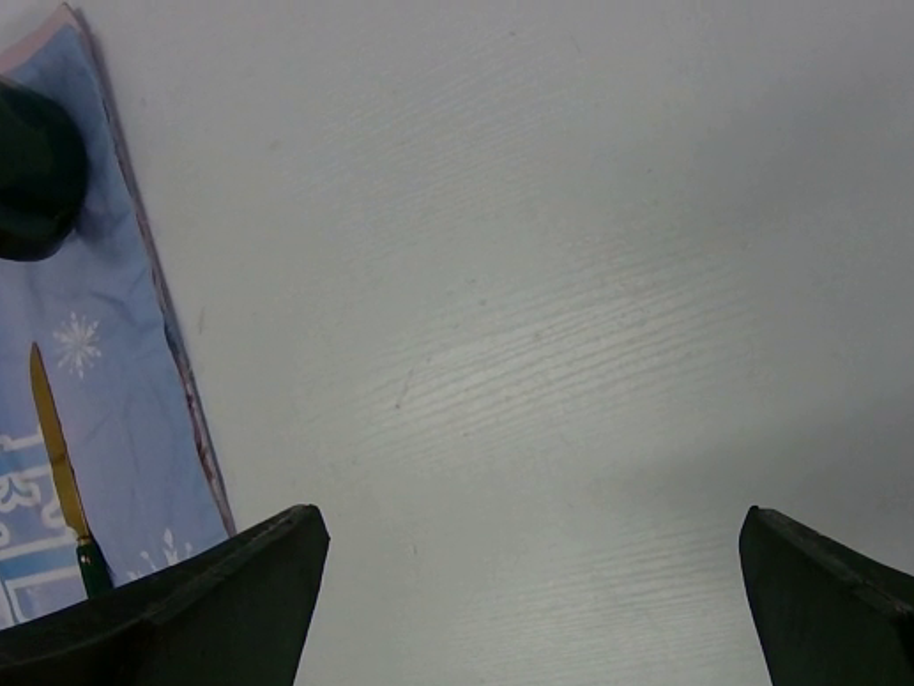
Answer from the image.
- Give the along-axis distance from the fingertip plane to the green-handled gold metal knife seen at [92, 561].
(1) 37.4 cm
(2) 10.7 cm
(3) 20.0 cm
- (2)
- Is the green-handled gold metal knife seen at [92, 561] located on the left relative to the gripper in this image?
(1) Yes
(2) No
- (1)
